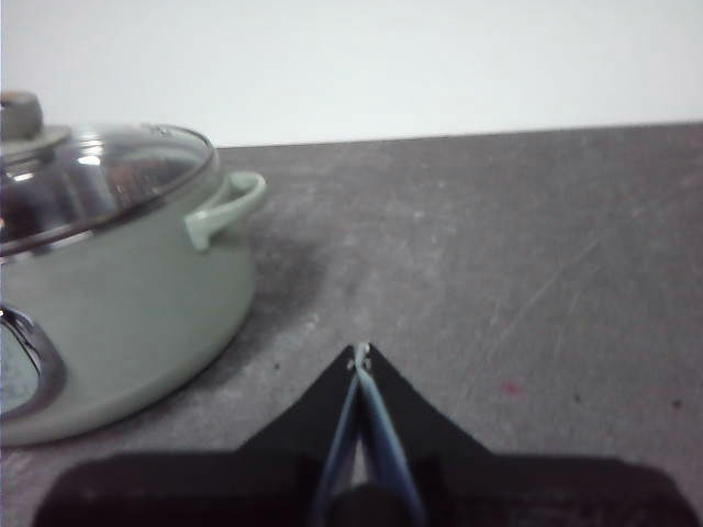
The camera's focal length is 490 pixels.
Q1. depth from camera for point <30, 155>
(Unit: millimetres) Return JSON.
A1. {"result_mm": 307}

Q2. depth from camera for point <281, 355>
(Unit: millimetres) Return JSON.
A2. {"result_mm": 363}

Q3. depth from camera for point <169, 328>
(Unit: millimetres) Return JSON.
A3. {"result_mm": 300}

Q4. depth from camera for point <644, 94>
(Unit: millimetres) Return JSON.
A4. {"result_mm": 674}

Q5. depth from camera for point <34, 467>
(Unit: millimetres) Return JSON.
A5. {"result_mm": 300}

